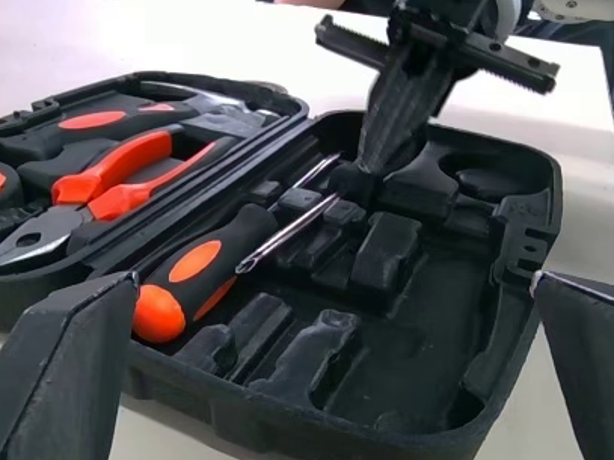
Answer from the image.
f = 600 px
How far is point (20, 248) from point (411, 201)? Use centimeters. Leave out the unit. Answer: 17.3
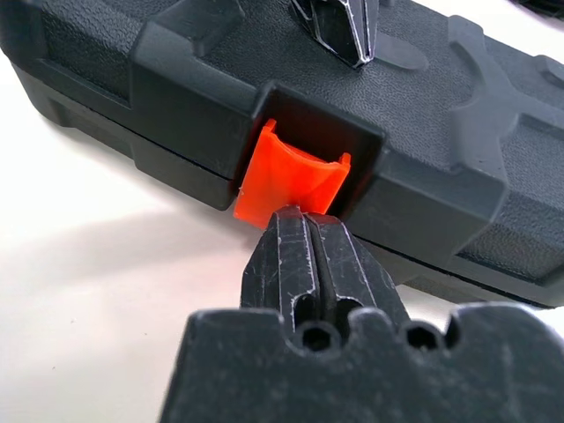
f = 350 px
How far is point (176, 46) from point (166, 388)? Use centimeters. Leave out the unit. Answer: 9.8
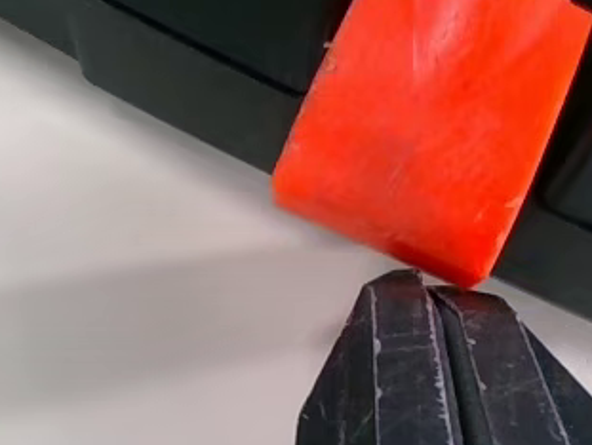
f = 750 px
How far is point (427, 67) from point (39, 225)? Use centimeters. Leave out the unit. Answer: 7.1
